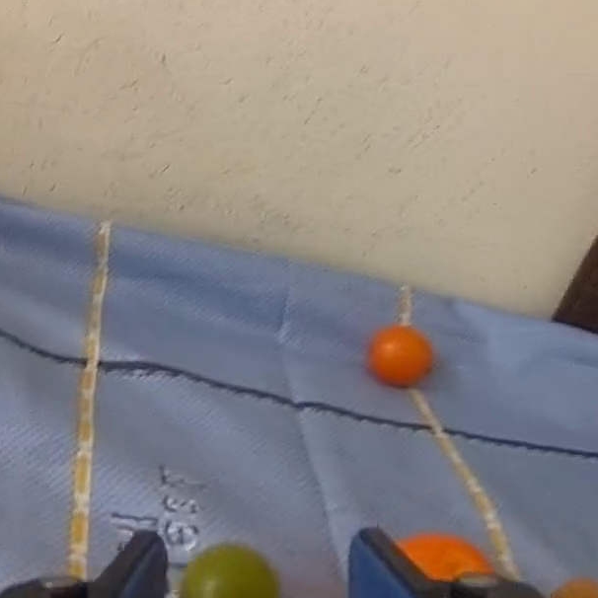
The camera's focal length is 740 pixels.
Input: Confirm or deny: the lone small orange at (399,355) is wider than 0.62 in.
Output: Yep.
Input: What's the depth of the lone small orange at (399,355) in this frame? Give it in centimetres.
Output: ~35.4 cm.
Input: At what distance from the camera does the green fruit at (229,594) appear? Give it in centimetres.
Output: ~18.9 cm.
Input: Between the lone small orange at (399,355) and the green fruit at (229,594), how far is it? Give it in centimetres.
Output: ~19.3 cm.
